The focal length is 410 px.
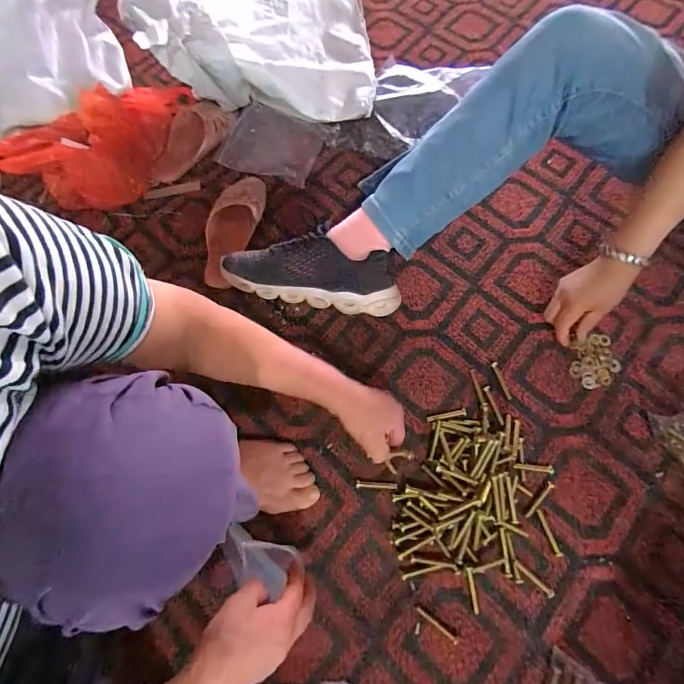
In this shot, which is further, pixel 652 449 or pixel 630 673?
pixel 652 449

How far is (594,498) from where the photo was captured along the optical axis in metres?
0.525

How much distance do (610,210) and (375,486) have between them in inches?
22.37

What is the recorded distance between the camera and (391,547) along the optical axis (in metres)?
0.521

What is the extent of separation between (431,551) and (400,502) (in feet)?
0.208

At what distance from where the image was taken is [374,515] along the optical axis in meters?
0.535

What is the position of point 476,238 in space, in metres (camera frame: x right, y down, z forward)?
(0.219, -0.171, 0.649)

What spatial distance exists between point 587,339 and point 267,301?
0.474 m

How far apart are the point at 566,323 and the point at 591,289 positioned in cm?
5.4

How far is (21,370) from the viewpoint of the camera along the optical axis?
0.222 meters

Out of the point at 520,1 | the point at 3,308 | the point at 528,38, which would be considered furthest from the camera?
the point at 520,1

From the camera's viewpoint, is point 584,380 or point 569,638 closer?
point 569,638

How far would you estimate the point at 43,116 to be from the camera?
65.8 centimetres

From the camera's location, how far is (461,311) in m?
0.609

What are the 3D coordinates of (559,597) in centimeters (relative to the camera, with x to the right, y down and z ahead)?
(25.6, 29.6, 49.9)

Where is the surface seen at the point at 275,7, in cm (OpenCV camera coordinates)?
(-11.8, -59.3, 67.9)

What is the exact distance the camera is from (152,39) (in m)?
0.513

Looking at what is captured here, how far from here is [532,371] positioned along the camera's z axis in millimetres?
578

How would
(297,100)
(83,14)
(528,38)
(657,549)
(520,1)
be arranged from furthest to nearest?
1. (520,1)
2. (83,14)
3. (297,100)
4. (657,549)
5. (528,38)

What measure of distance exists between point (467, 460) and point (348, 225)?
1.137ft

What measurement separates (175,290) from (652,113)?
1.986 feet

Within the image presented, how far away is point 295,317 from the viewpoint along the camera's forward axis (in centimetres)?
62.8

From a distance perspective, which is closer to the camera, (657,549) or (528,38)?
(528,38)
